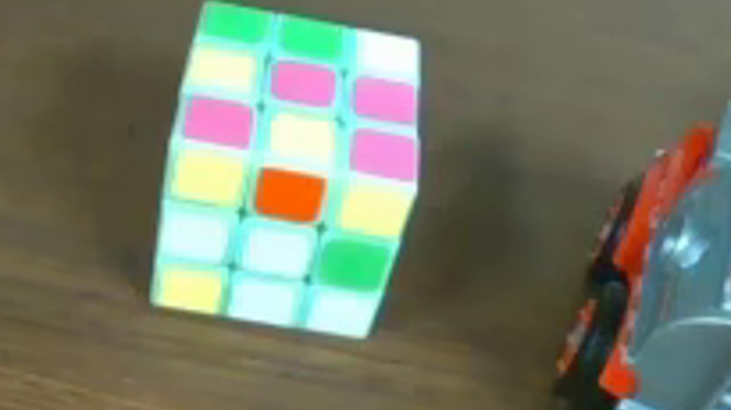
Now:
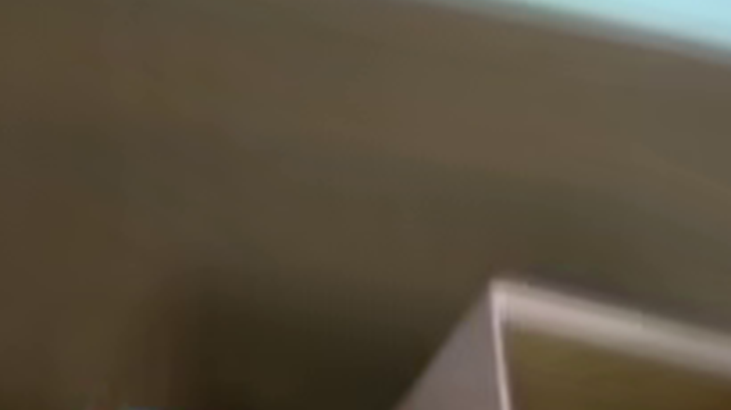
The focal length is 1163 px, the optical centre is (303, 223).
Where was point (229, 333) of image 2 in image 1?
out of view
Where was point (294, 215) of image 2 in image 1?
out of view
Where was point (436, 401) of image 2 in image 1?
out of view
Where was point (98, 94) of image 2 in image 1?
out of view
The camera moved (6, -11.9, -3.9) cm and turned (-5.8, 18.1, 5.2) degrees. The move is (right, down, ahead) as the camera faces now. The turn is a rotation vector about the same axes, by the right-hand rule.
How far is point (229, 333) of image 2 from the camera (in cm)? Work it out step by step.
Same point in image 1: out of view, so can't triangulate
Estimated depth ~ 44.3 cm
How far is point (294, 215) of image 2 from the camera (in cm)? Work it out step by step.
Same point in image 1: out of view, so can't triangulate
Estimated depth ~ 49.1 cm
